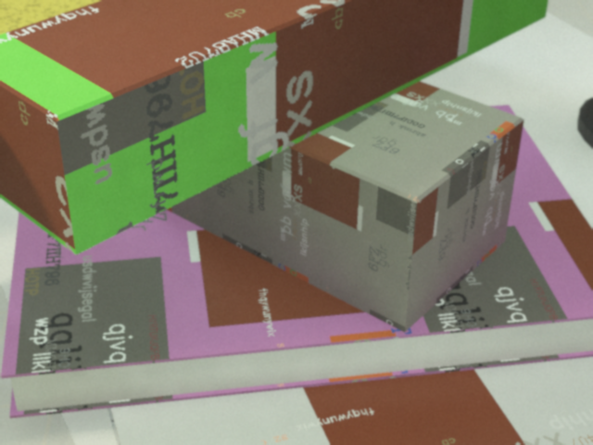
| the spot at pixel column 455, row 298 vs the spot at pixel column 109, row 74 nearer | spot at pixel column 109, row 74 |
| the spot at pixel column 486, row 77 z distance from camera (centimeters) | 47 |
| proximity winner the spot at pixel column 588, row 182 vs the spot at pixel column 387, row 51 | spot at pixel column 387, row 51 |
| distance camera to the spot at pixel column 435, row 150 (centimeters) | 28 |
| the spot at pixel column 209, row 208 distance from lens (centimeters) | 32 |
